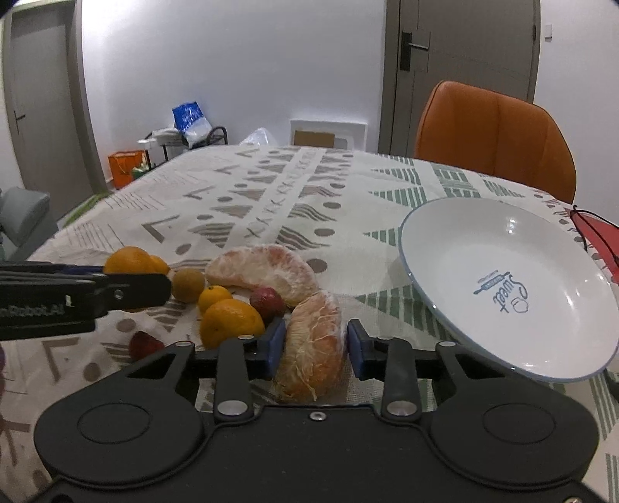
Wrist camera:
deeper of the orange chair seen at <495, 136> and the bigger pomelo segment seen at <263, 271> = The orange chair.
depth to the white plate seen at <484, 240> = 24.4 cm.
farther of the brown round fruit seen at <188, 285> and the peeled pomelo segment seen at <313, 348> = The brown round fruit.
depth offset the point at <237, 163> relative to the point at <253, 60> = -99.2 cm.
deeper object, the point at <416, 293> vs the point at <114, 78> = The point at <114, 78>.
